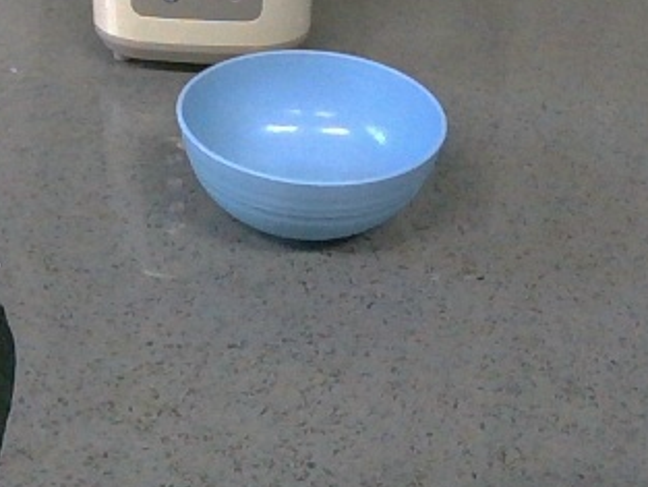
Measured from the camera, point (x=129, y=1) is 51 centimetres away.
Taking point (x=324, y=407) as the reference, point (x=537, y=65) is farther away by 28 centimetres.
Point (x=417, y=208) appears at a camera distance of 45 centimetres.
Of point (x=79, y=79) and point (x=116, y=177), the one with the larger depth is point (x=79, y=79).
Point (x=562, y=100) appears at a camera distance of 56 centimetres.
